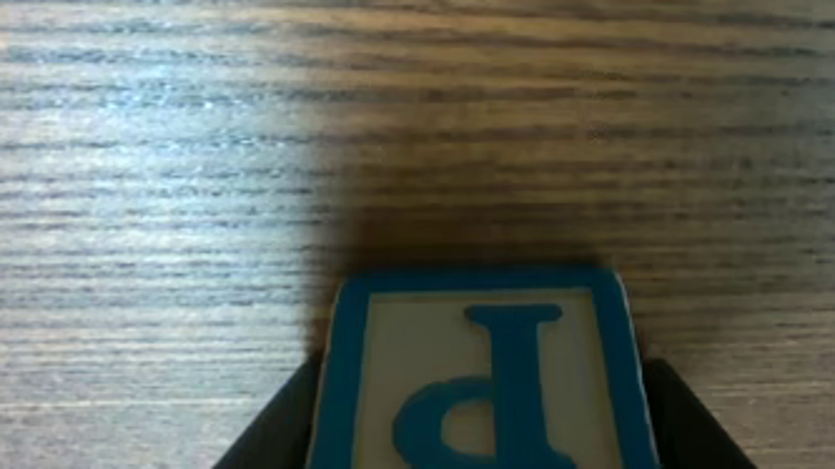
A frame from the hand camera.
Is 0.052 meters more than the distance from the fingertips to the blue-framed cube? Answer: yes
